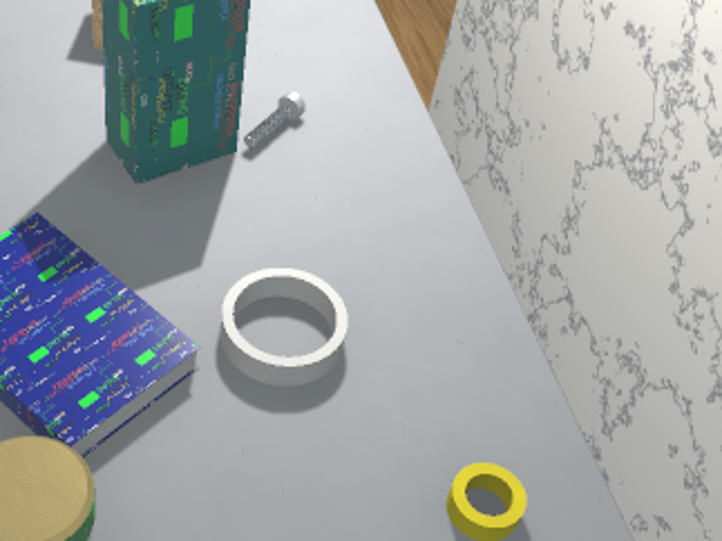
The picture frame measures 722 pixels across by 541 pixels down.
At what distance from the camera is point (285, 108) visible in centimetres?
100.0

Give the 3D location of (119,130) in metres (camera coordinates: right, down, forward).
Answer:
(-0.196, -0.113, 0.927)

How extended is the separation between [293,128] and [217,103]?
102mm

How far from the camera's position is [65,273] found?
83.2cm

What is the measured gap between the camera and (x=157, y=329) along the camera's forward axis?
0.81 metres

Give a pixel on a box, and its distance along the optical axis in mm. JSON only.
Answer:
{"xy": [173, 54], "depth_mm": 860}

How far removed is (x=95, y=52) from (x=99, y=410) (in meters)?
0.41

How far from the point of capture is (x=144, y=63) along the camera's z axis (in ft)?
2.79

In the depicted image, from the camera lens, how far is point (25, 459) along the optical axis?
2.344 feet

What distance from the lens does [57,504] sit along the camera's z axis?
69.7cm

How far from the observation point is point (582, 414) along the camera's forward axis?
1.38m

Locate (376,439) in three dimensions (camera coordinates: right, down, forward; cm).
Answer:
(1.0, 11.8, 81.0)

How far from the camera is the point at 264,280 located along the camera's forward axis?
0.86 m
